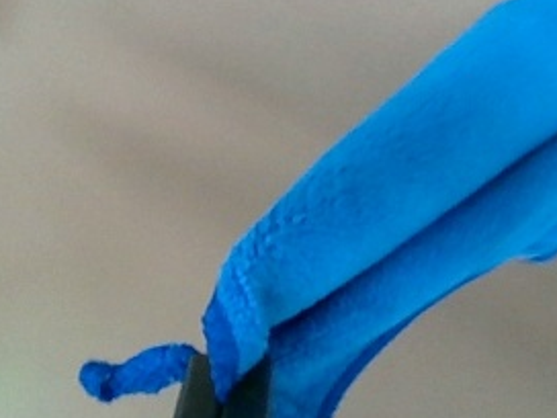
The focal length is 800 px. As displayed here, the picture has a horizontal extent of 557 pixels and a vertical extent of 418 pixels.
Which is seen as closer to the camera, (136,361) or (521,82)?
(136,361)

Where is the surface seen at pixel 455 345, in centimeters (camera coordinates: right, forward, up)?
(12.7, 58.2, -9.6)

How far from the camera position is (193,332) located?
69.5cm

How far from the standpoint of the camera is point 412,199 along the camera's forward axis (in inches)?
7.45

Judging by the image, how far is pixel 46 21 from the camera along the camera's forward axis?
732mm

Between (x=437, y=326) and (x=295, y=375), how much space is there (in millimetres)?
428

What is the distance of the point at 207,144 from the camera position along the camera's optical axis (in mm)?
661

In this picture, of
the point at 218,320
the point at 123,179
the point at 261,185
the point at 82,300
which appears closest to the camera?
the point at 218,320

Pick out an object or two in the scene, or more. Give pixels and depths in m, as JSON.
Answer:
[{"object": "towel", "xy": [445, 203], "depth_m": 0.195}]

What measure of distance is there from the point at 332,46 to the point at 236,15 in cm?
8.9

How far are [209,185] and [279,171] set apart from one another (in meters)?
0.068

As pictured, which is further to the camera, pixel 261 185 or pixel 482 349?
pixel 261 185

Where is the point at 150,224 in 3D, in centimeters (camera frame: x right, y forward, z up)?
(-11.2, 70.3, -1.2)

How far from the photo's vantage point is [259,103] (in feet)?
2.075

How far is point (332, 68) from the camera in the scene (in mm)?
597

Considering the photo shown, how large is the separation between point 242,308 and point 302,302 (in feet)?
0.061

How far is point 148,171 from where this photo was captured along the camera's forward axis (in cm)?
69.6

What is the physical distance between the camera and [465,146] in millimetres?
195
